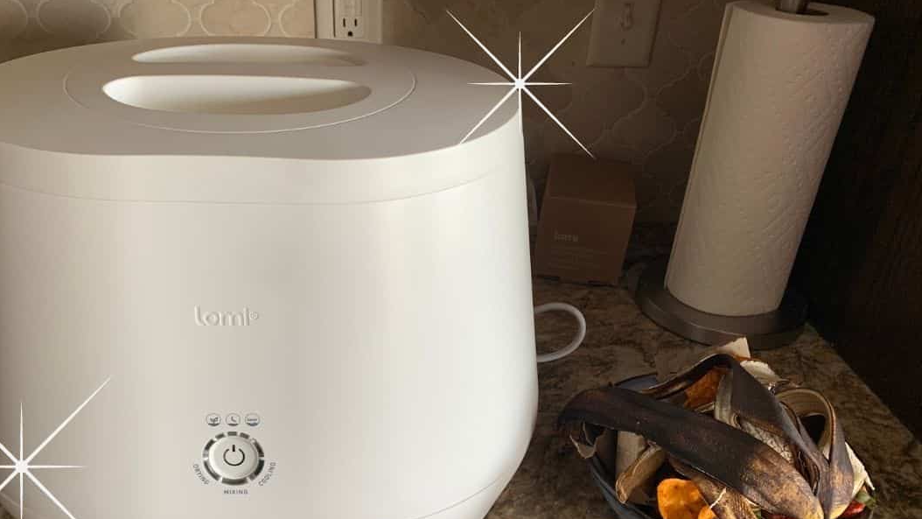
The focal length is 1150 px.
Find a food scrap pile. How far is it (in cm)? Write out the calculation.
Pixel: (726, 454)
Endpoints: (565, 410), (870, 495)
Span in pixels = √((870 − 565)² + (495 − 410)²) = 317 px
Real span ≈ 21.7 cm
Depth = focal length × real span ÷ span in pixels = 1150 × 21.7 ÷ 317 = 78.7 cm
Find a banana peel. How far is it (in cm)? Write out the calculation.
Pixel: (696, 445)
Endpoints: (579, 394), (822, 508)
Span in pixels = √((822 − 579)² + (508 − 394)²) = 268 px
Real span ≈ 17.9 cm
Depth = focal length × real span ÷ span in pixels = 1150 × 17.9 ÷ 268 = 76.8 cm
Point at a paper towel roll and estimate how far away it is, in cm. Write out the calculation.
Pixel: (761, 151)
Endpoints: (711, 312), (815, 3)
Span in pixels = √((815 − 711)² + (312 − 3)²) = 326 px
Real span ≈ 27.6 cm
Depth = focal length × real span ÷ span in pixels = 1150 × 27.6 ÷ 326 = 97.4 cm
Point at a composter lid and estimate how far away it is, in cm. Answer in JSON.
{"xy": [234, 122], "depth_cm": 67.2}
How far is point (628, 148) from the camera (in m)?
1.215
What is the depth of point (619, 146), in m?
1.213
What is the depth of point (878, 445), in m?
0.940
